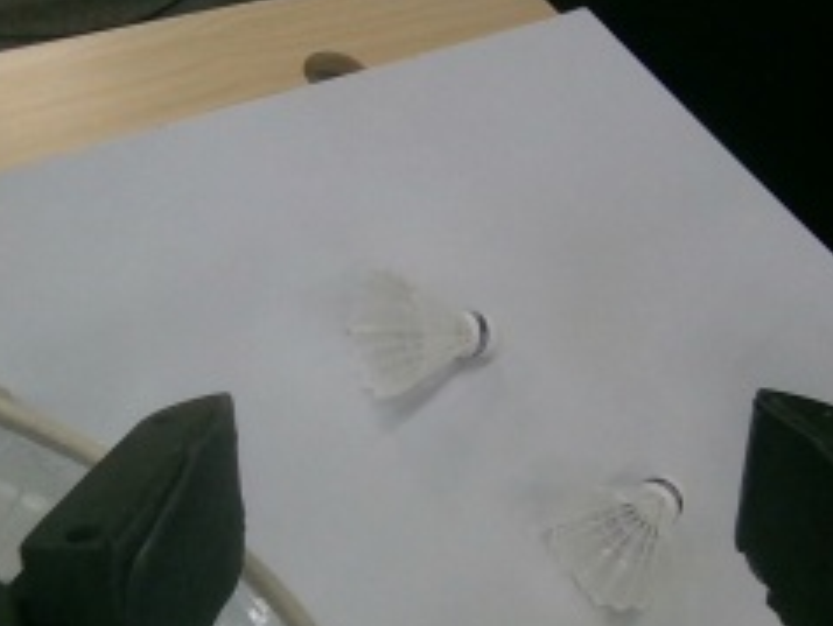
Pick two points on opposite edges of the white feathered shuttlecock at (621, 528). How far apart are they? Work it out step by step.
True size: about 5.2 cm
Edge pixels: (598, 495), (656, 579)
Apparent size = sqrt((656 - 598)^2 + (579 - 495)^2) = 102 px
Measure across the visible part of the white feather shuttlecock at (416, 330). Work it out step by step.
True size: about 5.6 cm
Edge pixels: (390, 274), (436, 372)
Apparent size = sqrt((436 - 390)^2 + (372 - 274)^2) = 108 px
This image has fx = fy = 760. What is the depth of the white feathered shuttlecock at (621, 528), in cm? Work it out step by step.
Depth = focal length * true size / apparent size = 760 * 5.2 / 102 = 38.7 cm
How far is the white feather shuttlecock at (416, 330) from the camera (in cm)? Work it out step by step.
Depth = focal length * true size / apparent size = 760 * 5.6 / 108 = 39.4 cm
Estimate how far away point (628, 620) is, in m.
0.383
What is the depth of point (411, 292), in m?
0.384
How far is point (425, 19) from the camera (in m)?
0.599
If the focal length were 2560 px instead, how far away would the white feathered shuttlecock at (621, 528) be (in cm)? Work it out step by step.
Depth = focal length * true size / apparent size = 2560 * 5.2 / 102 = 130.5 cm
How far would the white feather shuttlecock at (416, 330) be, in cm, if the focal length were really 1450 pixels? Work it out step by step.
Depth = focal length * true size / apparent size = 1450 * 5.6 / 108 = 75.2 cm
